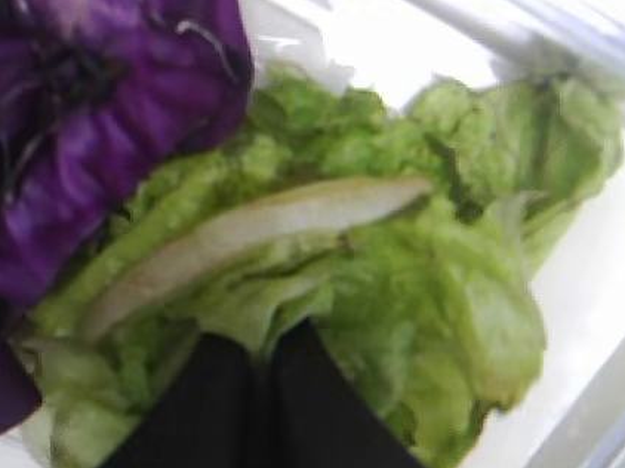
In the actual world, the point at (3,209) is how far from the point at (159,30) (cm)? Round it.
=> I'd say 4 cm.
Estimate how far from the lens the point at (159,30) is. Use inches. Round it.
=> About 4 in from the camera.
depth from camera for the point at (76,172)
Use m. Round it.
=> The camera is 0.12 m from the point at (76,172).
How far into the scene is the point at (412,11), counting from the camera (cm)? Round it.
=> Roughly 13 cm from the viewpoint.
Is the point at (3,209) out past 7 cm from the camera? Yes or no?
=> Yes
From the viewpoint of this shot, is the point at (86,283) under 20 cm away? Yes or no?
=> Yes
